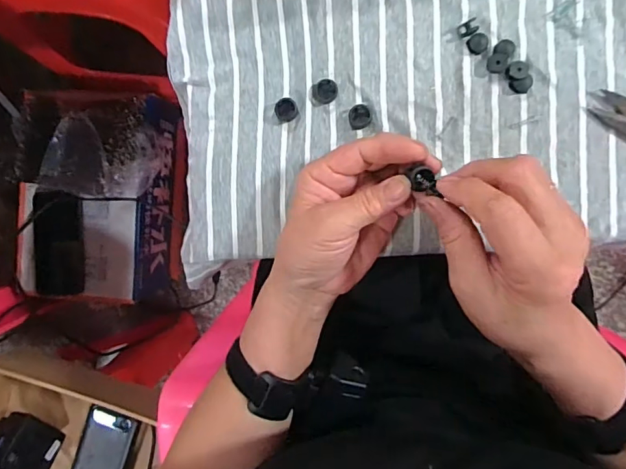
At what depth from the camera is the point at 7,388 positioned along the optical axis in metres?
0.678

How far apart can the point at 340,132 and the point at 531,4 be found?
162 mm

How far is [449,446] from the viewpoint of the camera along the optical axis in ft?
1.112

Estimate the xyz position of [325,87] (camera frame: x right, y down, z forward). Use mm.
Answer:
(9, -112, 359)

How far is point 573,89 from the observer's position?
1.169ft

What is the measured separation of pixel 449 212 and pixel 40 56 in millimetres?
618

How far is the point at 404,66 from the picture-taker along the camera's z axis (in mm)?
359

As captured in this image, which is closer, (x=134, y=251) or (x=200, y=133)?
(x=200, y=133)

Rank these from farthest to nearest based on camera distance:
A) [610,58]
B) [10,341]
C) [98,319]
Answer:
[98,319] → [10,341] → [610,58]

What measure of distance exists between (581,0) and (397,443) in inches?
13.27

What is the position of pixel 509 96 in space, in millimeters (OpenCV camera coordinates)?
(142, -101, 358)

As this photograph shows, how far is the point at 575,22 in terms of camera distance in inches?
13.83

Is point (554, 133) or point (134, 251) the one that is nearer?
point (554, 133)

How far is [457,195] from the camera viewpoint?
275mm

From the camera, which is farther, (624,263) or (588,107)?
(624,263)

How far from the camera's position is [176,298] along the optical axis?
0.910 m

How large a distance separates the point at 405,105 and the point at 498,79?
2.67 inches

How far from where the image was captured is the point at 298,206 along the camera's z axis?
13.04 inches

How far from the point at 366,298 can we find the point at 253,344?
160 mm

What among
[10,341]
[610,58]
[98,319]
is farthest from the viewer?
[98,319]

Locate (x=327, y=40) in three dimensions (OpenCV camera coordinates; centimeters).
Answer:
(1.0, -14.8, 35.7)

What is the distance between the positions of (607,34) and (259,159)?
10.42 inches

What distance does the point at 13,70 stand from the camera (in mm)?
746
